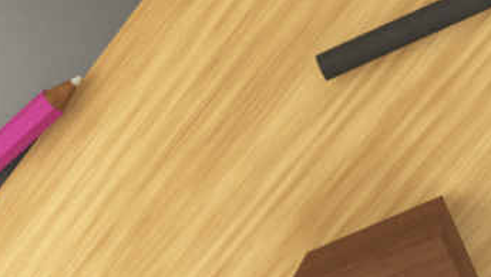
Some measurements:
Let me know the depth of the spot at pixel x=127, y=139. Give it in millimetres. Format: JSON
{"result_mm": 220}

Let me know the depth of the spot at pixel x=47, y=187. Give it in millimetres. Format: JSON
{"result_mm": 225}

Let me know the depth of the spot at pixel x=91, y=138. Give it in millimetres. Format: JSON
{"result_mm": 222}

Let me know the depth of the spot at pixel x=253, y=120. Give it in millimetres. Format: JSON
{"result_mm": 213}

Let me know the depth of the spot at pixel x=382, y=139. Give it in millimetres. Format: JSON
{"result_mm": 207}

